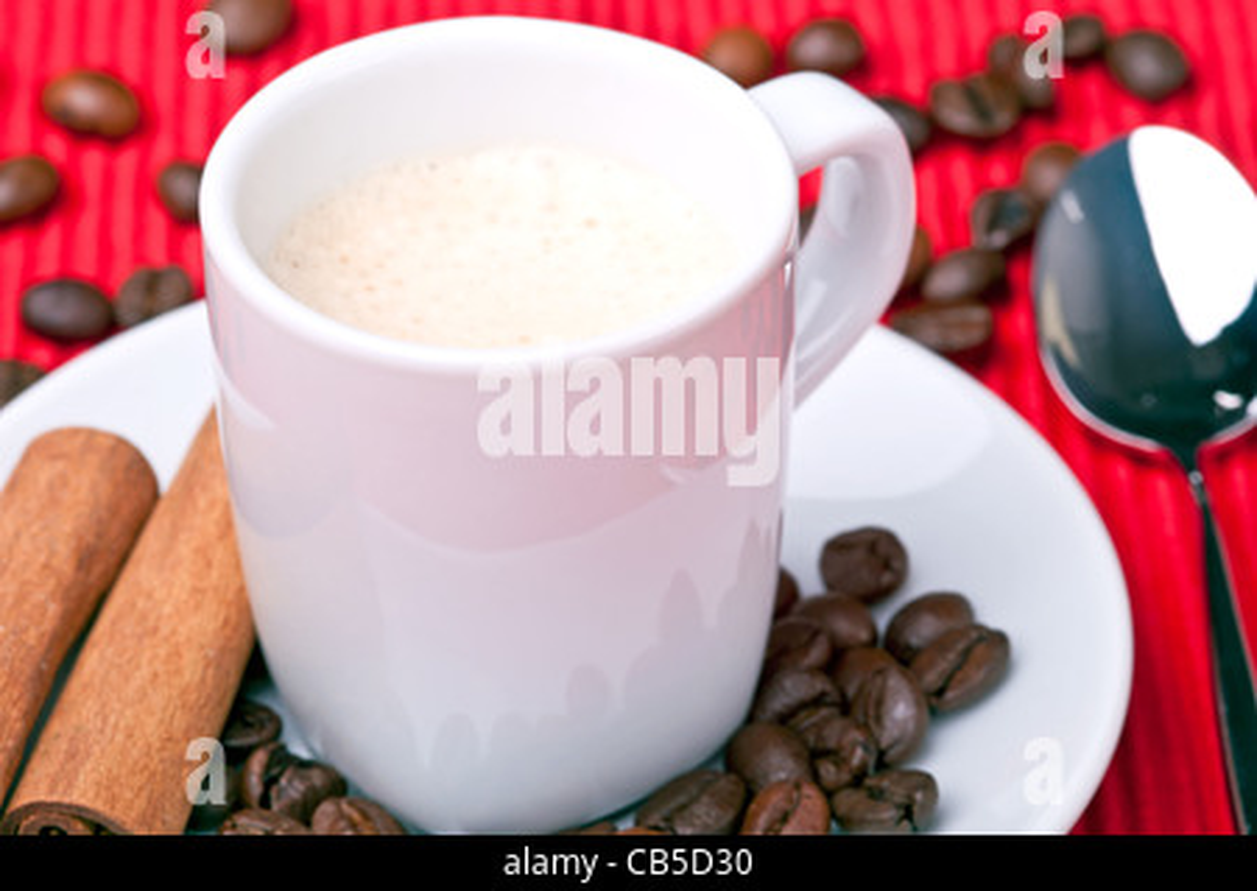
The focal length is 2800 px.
Physically, out of the roasted coffee bean at (696, 805) and the mug rim at (470, 356), the larger is the mug rim.
The real width of the white coffee mug at (560, 537) is roughly 61 mm.
Taking its longest dimension, the milky foam on coffee at (504, 249) measures about 48 mm.
